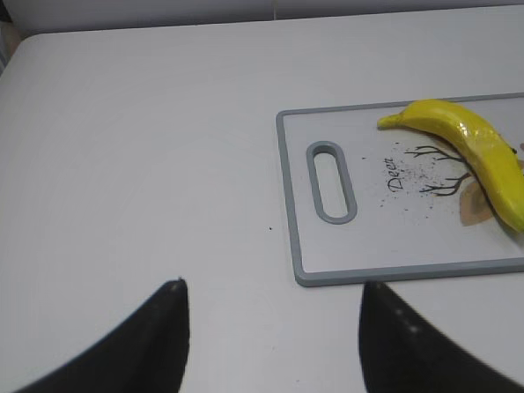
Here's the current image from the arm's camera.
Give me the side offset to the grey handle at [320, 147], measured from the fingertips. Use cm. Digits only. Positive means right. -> 5.3
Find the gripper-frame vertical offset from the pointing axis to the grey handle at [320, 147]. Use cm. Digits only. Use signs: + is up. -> -3.9
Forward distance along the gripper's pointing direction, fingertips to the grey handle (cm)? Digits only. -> 35.4
